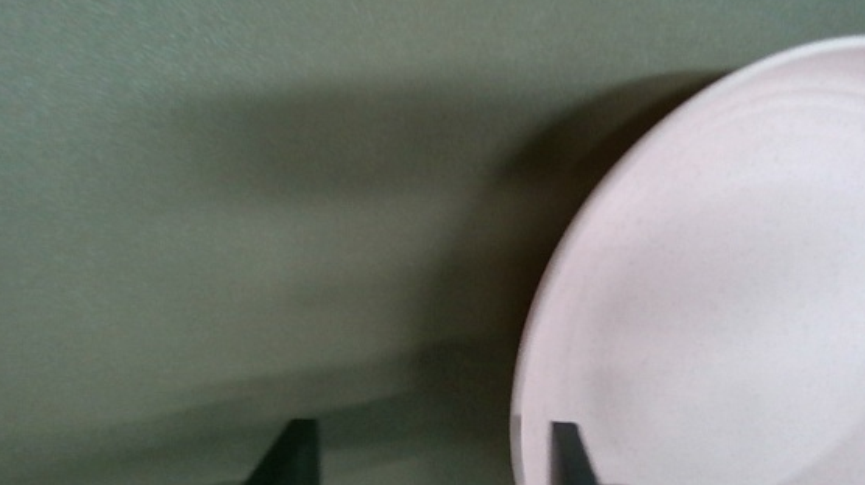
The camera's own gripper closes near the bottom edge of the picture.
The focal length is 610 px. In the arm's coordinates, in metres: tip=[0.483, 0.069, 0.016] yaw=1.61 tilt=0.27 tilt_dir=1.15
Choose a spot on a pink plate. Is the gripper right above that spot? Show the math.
Pink plate: at (761, 316)
Spot straight below the gripper: (419, 433)
Error right in the picture ≈ 0.117 m
Error up in the picture ≈ 0.027 m
Picture right, in the arm's axes = (cos(yaw), sin(yaw)) = (cos(1.61), sin(1.61)) = (-0.039, 0.999)
Picture up, in the arm's axes = (-sin(yaw), cos(yaw)) = (-0.999, -0.039)
Move = error right * picture right + error up * picture up = 0.117 * (-0.039, 0.999) + 0.027 * (-0.999, -0.039) = (-0.032, 0.116) m
Target = tip + move = (0.483, 0.069) + (-0.032, 0.116) = (0.451, 0.185) m
Length of the move = sqrt((-0.032)^2 + 0.116^2) = 0.120 m
Lined up (within 0.02 m)? 0.120 >= 0.02, so no
